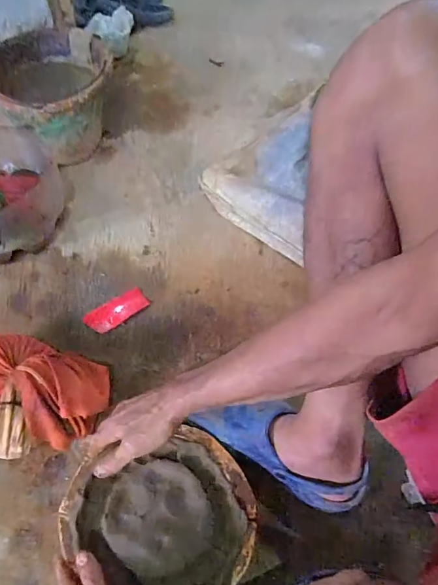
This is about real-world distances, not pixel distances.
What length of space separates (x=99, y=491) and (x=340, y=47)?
1314 mm

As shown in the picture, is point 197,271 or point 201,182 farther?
point 201,182

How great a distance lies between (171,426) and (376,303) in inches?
9.61

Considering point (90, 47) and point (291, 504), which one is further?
point (90, 47)

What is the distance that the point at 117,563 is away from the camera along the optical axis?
0.44 m

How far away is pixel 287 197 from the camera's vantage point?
0.86 m

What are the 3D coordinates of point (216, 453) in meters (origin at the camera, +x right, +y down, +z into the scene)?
(-0.003, 0.208, 0.528)

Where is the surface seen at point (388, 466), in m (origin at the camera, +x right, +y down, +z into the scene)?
(0.215, 0.222, 0.538)

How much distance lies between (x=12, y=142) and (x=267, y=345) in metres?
0.65

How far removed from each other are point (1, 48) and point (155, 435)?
0.88 meters

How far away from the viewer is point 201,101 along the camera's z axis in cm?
103.5

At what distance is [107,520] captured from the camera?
1.536ft

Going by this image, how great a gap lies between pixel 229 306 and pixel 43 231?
0.34m

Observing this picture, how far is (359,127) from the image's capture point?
36.7 centimetres

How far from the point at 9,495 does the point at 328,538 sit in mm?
421

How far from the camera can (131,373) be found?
0.64 metres

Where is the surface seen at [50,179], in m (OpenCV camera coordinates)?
(-0.322, -0.210, 0.810)

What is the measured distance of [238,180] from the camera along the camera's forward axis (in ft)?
2.88

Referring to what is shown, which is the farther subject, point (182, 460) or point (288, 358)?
point (182, 460)

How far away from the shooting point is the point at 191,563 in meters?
0.45

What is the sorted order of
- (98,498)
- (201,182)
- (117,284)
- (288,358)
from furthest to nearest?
1. (201,182)
2. (117,284)
3. (98,498)
4. (288,358)

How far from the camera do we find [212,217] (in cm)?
84.1

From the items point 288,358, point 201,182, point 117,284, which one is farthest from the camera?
point 201,182
